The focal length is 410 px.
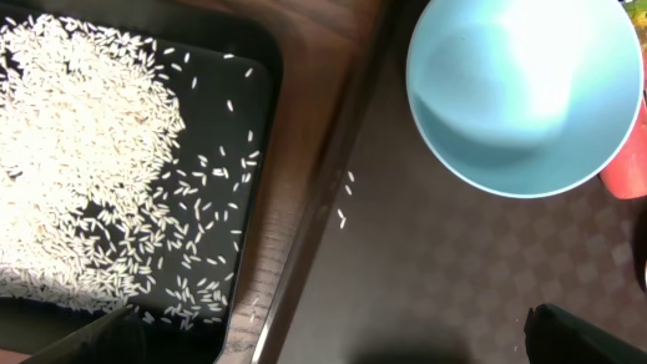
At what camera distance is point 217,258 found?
240 mm

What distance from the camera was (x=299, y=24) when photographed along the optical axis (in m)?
0.242

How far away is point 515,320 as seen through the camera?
0.788 feet

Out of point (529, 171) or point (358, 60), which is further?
point (358, 60)

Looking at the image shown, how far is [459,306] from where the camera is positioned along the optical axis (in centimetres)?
24.0

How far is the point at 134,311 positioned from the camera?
0.785 ft

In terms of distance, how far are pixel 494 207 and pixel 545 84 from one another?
7.8 centimetres

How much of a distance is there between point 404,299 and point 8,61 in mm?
271

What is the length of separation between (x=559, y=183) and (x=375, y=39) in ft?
0.426

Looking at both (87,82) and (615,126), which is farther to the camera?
(87,82)

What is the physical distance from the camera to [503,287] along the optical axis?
24.0 cm

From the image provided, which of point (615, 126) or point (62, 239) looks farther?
point (62, 239)

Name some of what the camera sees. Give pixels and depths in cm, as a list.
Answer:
- small light-blue bowl (526,79): 23.5 cm
- brown tray (434,272): 24.0 cm

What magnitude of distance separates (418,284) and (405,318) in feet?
0.071

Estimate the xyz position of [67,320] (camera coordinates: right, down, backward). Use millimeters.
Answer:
(-148, 81, -237)

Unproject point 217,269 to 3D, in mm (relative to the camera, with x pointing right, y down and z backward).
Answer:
(-62, 52, -240)

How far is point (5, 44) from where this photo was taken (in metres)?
0.239

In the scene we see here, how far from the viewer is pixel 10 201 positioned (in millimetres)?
239
